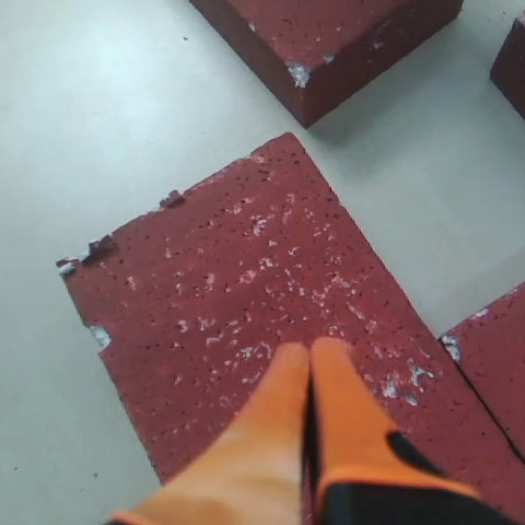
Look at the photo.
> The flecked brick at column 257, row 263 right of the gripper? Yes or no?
no
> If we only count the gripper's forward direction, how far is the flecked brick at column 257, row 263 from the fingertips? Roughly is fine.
110 mm
